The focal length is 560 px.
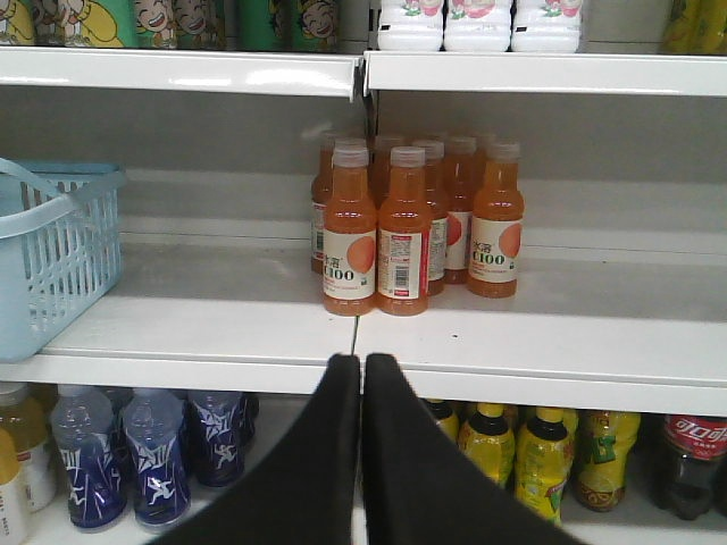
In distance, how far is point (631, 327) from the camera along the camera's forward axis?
653mm

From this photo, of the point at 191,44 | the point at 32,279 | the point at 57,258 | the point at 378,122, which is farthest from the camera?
the point at 378,122

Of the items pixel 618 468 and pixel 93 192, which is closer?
pixel 93 192

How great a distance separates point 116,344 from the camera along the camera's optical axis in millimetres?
595

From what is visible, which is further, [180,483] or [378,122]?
[378,122]

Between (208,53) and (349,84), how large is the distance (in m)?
0.119

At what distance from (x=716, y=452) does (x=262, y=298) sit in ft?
1.993

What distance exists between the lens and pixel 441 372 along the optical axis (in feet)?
1.835

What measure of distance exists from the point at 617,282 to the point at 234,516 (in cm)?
80.9

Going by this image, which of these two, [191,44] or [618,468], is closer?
[191,44]

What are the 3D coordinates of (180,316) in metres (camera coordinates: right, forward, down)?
(-0.210, 0.659, 0.070)

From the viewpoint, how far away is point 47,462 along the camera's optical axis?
74.5 cm

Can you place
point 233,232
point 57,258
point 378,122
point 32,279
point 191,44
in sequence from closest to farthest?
point 32,279
point 57,258
point 191,44
point 378,122
point 233,232

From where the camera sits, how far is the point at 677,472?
742mm

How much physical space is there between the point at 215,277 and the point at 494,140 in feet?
1.362

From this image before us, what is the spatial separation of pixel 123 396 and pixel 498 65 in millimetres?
597

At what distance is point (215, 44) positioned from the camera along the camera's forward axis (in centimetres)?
70.1

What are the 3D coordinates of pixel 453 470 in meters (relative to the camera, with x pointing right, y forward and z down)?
(0.012, 0.075, 0.028)

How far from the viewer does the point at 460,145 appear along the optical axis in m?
0.718

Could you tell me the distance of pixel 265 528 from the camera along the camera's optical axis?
0.197 ft

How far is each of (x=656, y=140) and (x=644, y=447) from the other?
45.1cm

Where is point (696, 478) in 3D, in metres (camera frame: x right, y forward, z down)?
(0.437, 0.732, 0.288)

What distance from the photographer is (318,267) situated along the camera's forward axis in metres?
0.787
